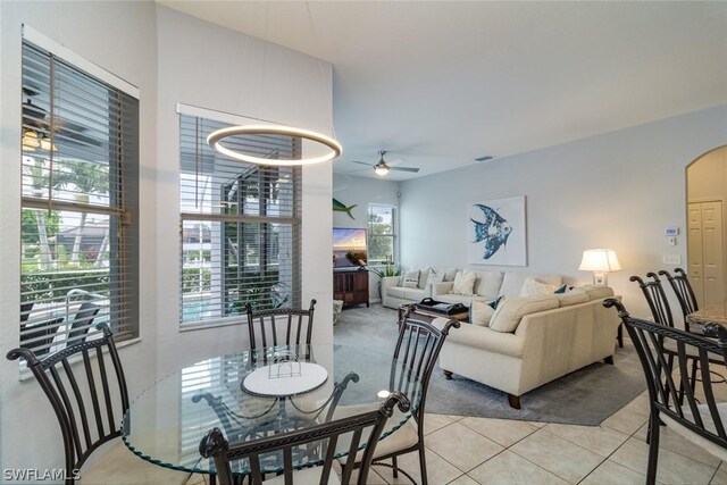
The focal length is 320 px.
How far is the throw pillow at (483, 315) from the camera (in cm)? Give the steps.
Edge pixels: (481, 301), (481, 326)
Real span ~ 23.7 cm
Span in pixels = 326 - 301 = 25 px
Depth = focal length * real span / span in pixels = 320 * 23.7 / 25 = 303.4 cm
